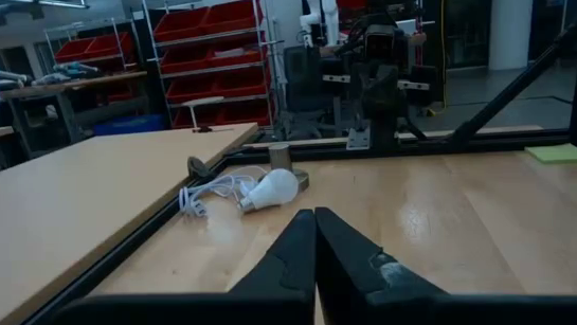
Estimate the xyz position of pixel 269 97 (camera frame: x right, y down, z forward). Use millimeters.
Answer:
(-210, -701, 3737)

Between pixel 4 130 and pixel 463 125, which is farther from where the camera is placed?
pixel 4 130

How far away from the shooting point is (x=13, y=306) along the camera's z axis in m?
0.390

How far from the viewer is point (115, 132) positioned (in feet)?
11.053

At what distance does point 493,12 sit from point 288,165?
5470 mm

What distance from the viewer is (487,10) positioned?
4.805 metres

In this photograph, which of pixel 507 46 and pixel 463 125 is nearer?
pixel 463 125

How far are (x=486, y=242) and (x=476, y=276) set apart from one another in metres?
0.070

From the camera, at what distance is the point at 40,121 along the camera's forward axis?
348.0 cm

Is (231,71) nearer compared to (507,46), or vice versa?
(231,71)

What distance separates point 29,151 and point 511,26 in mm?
6103

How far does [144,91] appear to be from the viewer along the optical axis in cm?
403.9

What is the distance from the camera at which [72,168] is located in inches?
36.78

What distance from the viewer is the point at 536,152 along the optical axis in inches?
24.90

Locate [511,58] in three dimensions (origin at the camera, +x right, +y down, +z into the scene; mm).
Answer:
(3154, -1466, 4848)

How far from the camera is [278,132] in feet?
12.945

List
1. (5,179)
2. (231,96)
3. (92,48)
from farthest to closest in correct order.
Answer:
(92,48) → (231,96) → (5,179)

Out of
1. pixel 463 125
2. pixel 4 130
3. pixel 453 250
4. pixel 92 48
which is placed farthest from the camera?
pixel 92 48

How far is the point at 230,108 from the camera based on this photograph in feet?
12.499

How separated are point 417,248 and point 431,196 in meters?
0.150

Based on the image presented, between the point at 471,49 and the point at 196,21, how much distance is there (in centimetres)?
385.8

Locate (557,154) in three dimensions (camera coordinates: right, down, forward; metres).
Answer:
(0.486, -0.015, 0.619)

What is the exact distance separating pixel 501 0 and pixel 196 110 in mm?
4385
